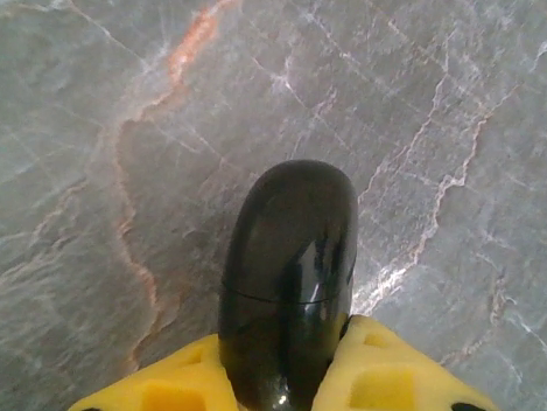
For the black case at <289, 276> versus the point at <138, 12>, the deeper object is the point at <138, 12>.
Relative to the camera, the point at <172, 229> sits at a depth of 110 mm.
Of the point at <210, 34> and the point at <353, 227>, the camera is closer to the point at <353, 227>.
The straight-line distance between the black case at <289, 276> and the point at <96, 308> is 55 mm.
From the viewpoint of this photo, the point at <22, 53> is 101 mm away.
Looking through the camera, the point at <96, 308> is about 103 mm away.
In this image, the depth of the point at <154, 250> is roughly 108 mm.
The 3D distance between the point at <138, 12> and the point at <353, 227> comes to 76 mm.
